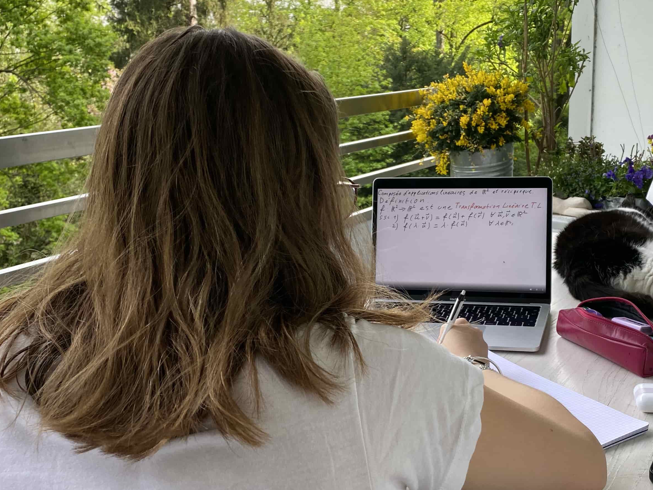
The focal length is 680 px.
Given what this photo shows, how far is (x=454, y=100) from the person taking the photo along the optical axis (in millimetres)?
2049

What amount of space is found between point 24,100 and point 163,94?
225 inches

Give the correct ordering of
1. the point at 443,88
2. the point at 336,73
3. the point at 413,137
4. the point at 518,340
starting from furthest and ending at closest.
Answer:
the point at 336,73 > the point at 413,137 > the point at 443,88 > the point at 518,340

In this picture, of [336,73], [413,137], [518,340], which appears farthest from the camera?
[336,73]

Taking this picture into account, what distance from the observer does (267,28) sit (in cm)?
705

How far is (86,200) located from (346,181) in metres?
0.28

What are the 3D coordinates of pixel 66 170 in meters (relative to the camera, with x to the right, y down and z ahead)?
(-2.34, -0.67, 6.00)

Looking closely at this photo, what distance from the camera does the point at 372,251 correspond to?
1349 mm

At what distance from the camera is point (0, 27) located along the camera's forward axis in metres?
5.43

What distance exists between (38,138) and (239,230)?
1886 mm

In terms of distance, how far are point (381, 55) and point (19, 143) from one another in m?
5.91

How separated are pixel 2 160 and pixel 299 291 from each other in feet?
5.91

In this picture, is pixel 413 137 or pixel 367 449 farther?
pixel 413 137

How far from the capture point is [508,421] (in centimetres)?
68

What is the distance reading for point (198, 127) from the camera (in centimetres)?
61

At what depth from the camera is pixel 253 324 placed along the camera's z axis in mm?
612

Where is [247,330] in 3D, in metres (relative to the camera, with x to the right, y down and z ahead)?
(-0.07, 0.08, 0.61)

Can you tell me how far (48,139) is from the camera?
7.54 ft

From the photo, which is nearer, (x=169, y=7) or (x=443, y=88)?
(x=443, y=88)

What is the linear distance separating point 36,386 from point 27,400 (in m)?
0.02

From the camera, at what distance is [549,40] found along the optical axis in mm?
3812

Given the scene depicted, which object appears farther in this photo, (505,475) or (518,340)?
(518,340)

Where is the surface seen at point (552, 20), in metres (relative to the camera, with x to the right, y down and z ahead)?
(1.22, -1.21, 3.74)
